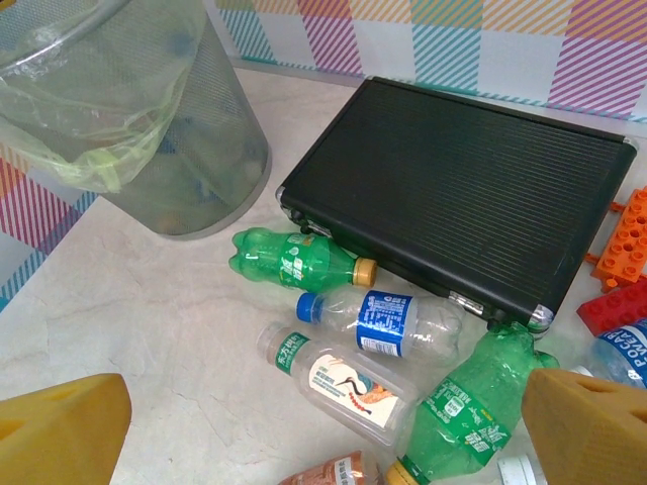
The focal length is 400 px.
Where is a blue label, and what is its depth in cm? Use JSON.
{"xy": [382, 313], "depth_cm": 35.1}
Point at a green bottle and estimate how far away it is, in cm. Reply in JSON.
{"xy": [310, 263], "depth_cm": 39.9}
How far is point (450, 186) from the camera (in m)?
0.386
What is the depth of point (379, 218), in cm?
39.2
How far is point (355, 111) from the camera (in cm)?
47.1
